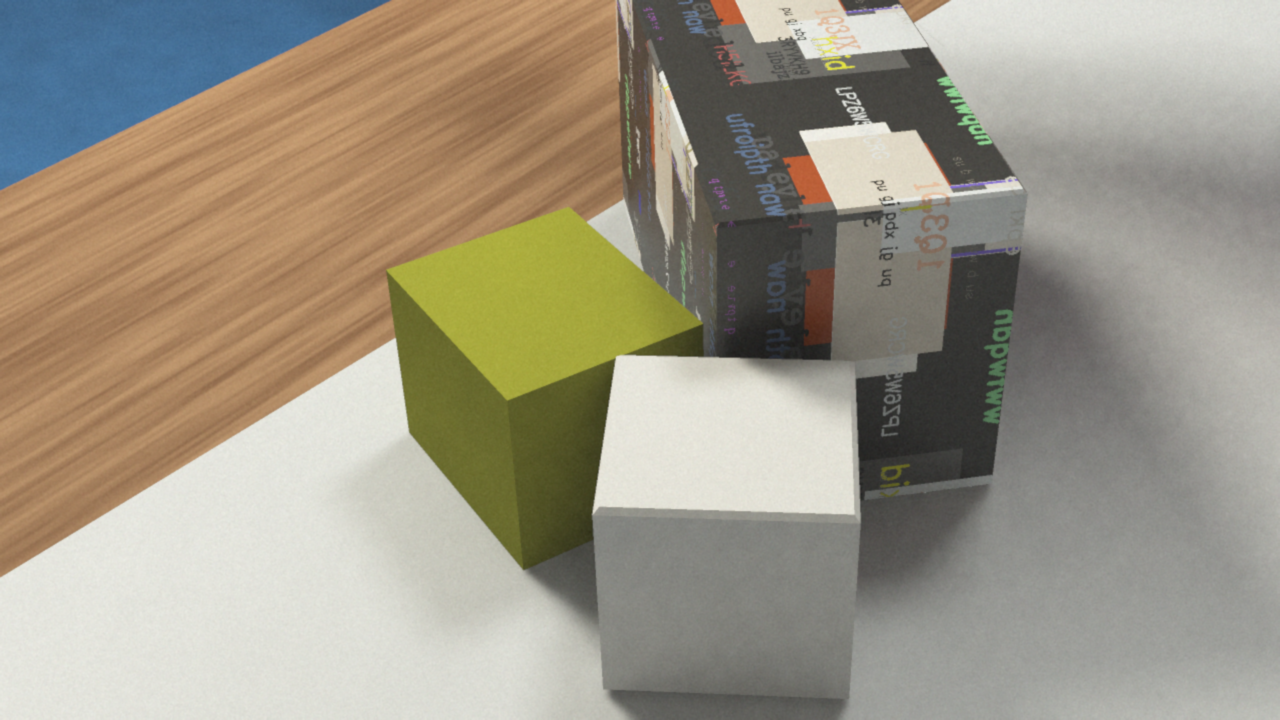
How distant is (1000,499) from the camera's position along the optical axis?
0.38 metres

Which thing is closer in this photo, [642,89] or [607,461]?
[607,461]

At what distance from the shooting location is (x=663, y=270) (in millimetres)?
414

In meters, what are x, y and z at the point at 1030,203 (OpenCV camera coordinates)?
(0.109, -0.044, 0.477)

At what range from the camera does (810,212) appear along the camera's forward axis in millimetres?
332

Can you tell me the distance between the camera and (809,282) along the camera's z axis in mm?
341

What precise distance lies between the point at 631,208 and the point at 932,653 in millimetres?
170

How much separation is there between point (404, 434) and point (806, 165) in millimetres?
120

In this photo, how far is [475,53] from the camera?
56.7 cm

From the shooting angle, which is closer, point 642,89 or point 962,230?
point 962,230

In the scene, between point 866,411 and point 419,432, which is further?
point 419,432

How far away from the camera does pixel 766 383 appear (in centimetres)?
33.6

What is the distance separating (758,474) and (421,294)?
0.309 feet

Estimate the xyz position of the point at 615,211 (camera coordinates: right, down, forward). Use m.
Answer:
(-0.007, -0.042, 0.480)

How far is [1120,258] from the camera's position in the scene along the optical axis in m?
0.45

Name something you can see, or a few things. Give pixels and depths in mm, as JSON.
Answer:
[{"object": "box", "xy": [829, 213], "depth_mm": 332}]

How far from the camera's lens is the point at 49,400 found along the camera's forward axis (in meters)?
0.42

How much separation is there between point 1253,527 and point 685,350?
0.424 feet
